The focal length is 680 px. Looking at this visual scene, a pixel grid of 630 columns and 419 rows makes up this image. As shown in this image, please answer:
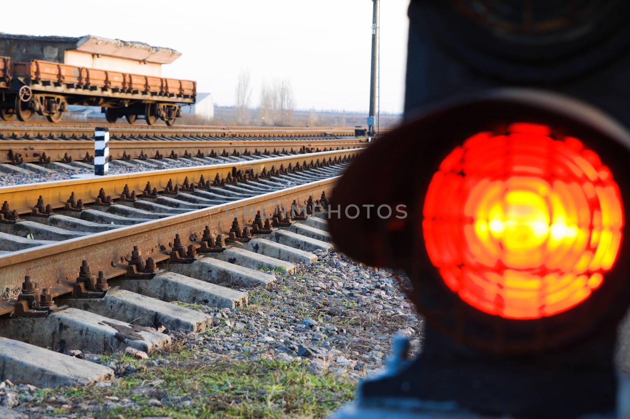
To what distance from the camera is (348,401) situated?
8.64 ft

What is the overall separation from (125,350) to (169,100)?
25.3m

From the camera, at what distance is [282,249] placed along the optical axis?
19.5 ft

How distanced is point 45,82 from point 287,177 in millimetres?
13414

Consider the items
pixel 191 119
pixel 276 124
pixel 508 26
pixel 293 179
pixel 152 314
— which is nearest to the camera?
pixel 508 26

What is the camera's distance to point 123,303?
3.96 meters

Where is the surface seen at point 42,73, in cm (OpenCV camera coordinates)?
(-834, -415, 2078)

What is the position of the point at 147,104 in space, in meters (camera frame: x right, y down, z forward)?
(-6.72, -4.19, 27.27)

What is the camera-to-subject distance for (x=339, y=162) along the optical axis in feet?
47.5

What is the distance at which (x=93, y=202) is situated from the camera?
22.7 ft

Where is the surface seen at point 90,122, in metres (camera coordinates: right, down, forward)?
(-8.03, -3.12, 24.33)

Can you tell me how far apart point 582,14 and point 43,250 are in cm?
378

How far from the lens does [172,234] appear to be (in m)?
5.38

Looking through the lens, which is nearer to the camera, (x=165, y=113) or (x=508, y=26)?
(x=508, y=26)

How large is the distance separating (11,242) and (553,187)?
4.68 meters

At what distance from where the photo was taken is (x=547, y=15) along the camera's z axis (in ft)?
2.63

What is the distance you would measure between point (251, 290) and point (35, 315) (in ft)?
5.05

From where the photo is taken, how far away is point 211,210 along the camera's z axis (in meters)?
6.06

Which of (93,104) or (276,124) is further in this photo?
(276,124)

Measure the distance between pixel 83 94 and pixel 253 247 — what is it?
18.7m

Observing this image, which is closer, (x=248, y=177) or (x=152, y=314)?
(x=152, y=314)

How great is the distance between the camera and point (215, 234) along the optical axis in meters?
5.90

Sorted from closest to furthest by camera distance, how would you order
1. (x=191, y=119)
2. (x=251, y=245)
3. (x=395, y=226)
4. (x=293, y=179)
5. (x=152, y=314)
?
1. (x=395, y=226)
2. (x=152, y=314)
3. (x=251, y=245)
4. (x=293, y=179)
5. (x=191, y=119)
